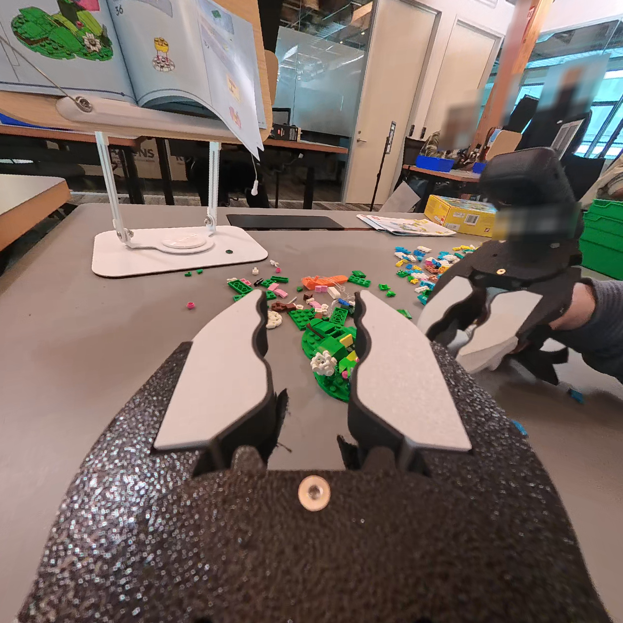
Operator: What's the camera depth reading for point (x=305, y=149)?
Robot: About 1.66 m from the camera.
Operator: Check: point (x=301, y=141) nearer than 0.74 m to camera? (yes/no)
Robot: no
Operator: Please report the distance between the lens and point (x=447, y=172).
Robot: Looks like 2.33 m.
